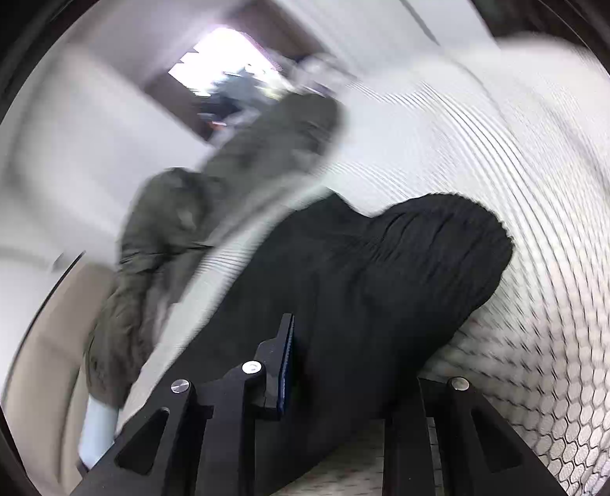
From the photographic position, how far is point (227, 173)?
73.8 cm

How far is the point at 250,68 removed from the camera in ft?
10.068

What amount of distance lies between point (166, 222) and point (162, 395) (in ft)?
2.471

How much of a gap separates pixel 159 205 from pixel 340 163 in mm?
601

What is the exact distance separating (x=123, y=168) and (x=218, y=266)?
5.465 feet

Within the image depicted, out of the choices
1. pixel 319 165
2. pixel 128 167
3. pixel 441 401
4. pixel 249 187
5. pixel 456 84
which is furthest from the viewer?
pixel 128 167

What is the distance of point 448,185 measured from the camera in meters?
0.191

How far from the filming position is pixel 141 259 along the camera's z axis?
0.736m

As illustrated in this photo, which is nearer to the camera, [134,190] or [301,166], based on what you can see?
[301,166]

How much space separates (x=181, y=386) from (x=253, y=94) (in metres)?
4.191

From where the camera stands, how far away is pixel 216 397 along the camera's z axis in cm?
6.4

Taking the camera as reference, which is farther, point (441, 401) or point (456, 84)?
point (456, 84)

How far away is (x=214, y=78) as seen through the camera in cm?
295.9

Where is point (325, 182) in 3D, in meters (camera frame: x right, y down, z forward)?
(0.034, -0.108, 0.386)

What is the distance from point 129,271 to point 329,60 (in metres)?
1.492

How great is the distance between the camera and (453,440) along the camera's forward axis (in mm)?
42

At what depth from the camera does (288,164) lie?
0.480 meters

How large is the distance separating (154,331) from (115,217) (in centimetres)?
155.2

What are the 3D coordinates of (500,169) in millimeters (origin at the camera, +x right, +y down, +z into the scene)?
(171, -73, 151)

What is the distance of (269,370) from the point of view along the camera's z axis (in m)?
0.082

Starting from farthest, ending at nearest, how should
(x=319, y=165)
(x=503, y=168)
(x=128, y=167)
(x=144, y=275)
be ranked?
(x=128, y=167) → (x=144, y=275) → (x=319, y=165) → (x=503, y=168)

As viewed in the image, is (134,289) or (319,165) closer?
(319,165)

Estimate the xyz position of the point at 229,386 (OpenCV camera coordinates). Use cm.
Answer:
(-2.7, 4.7, 6.9)
